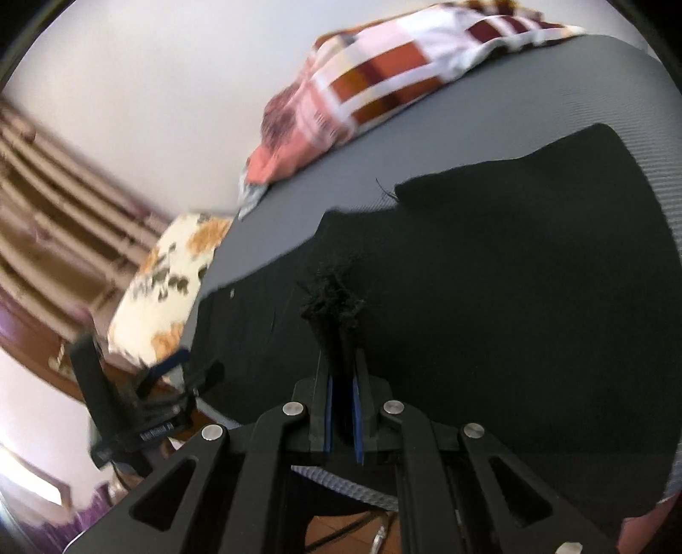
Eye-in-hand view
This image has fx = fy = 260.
[request] Between the spot at (x=161, y=420) and the spot at (x=121, y=371), which is at greater depth? Reply in plain English.
[reply] The spot at (x=121, y=371) is more distant.
[request] Which one is less deep in the scene, the spot at (x=429, y=316) or the spot at (x=376, y=307)? Reply in plain English.
[reply] Looks like the spot at (x=429, y=316).
[request] Which is nearer to the camera, would you say: the spot at (x=372, y=193) or the spot at (x=549, y=163)? Reply in plain English.
[reply] That's the spot at (x=549, y=163).
